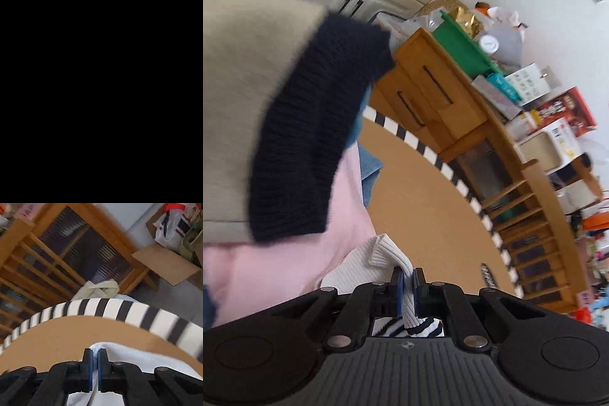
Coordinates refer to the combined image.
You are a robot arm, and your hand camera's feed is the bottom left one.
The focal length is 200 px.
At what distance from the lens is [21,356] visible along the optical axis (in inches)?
16.05

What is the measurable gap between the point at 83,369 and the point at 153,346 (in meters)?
0.151

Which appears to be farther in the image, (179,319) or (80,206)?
(80,206)

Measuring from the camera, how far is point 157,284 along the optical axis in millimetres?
1128

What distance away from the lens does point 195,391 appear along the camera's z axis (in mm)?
67

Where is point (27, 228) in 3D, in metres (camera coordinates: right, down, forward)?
(-0.222, -0.231, 0.549)

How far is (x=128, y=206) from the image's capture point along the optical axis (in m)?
0.765

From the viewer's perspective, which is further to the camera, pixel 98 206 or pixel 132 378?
pixel 98 206

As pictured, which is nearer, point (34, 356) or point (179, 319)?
point (179, 319)

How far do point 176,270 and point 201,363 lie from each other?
628 millimetres

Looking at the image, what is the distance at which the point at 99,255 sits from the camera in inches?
36.12

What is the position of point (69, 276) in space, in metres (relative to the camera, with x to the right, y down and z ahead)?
(-0.120, -0.106, 0.737)

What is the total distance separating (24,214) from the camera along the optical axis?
59.4 centimetres

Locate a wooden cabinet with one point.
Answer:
(54, 253)

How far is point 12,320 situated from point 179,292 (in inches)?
34.12

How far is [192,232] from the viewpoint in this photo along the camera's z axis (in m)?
0.748

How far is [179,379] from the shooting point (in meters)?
0.076

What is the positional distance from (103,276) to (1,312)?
20.46 inches
